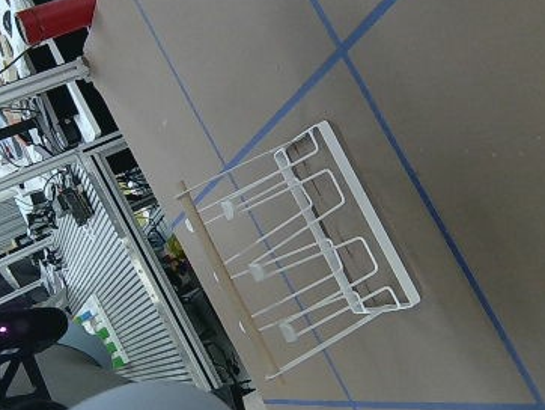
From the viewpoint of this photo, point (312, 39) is 73 centimeters away.
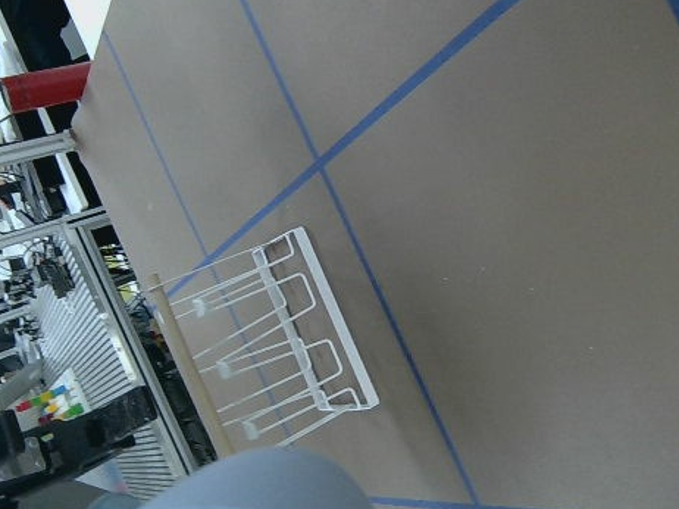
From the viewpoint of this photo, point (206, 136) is 92 centimeters away.
